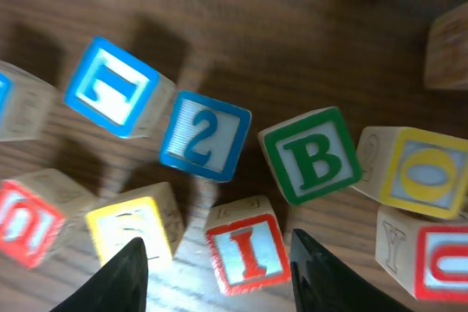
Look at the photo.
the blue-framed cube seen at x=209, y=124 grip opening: 3 cm
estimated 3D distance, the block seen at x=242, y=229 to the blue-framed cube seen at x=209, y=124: 4 cm
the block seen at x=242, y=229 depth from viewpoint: 11 cm
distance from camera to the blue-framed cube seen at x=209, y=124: 11 cm
